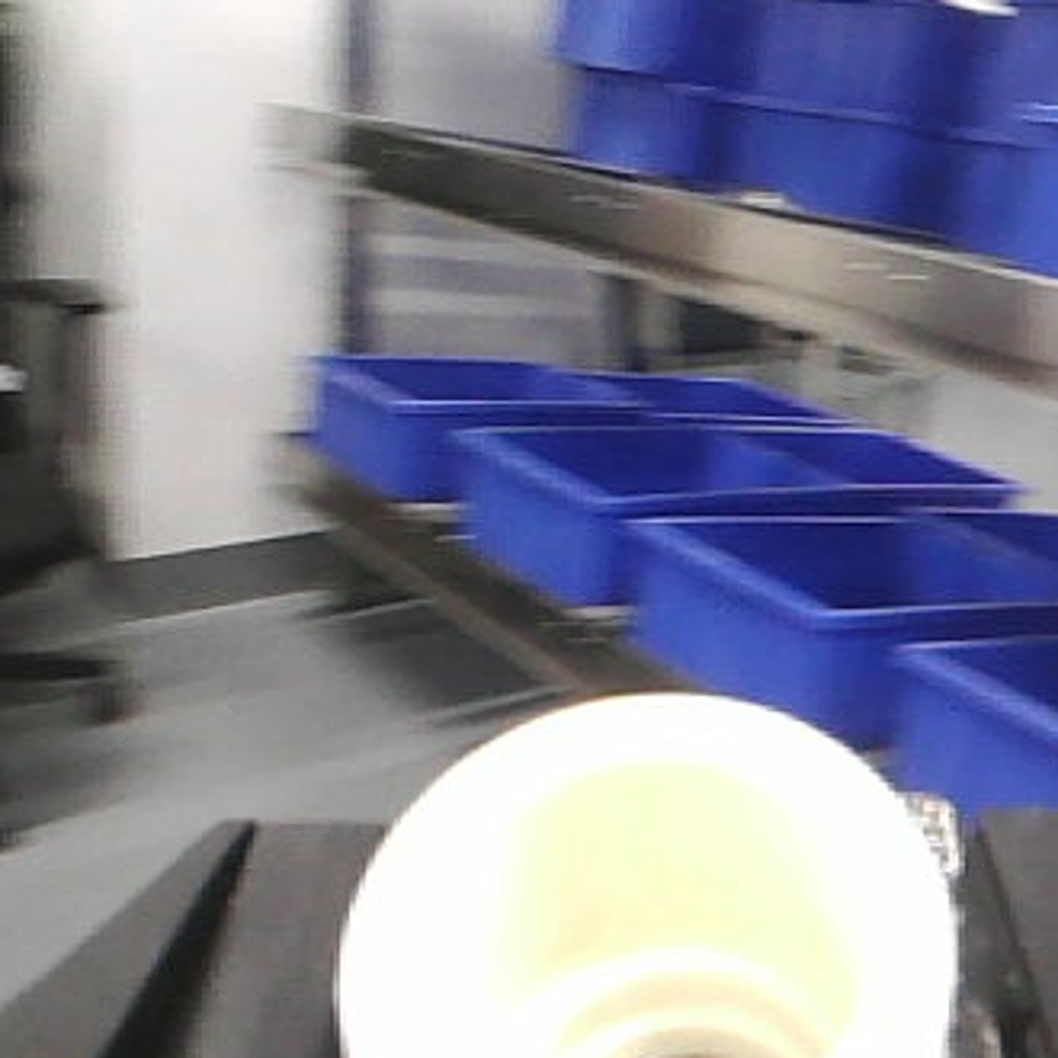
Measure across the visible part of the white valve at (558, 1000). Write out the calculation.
Physical size ~ 3.4 cm
Edge pixels: (338, 1000), (953, 1000)
Size in the image = 953 - 338 = 615 px
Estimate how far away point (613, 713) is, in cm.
10.8
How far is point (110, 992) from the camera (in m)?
0.09
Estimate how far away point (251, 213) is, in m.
3.16
